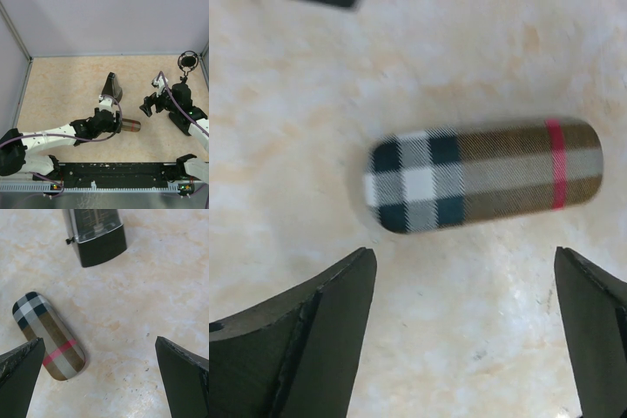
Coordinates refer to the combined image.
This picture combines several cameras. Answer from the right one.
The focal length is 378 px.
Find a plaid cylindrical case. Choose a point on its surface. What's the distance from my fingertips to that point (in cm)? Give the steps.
Where the fingertips would meet: at (464, 258), depth ≈ 14.9 cm
Plaid cylindrical case: at (484, 173), depth ≈ 22.5 cm
Ahead = object depth − fingertip depth = 22.5 − 14.9 = 7.6 cm
Right of the fingertips ≈ 1.2 cm
Down from the fingertips ≈ -4.0 cm
Straight-line distance = √(ahead² + right² + down²) = √(7.6² + 1.2² + (-4.0)²) = 8.7 cm
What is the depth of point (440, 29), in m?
0.262
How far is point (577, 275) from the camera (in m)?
0.121
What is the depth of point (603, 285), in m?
0.102
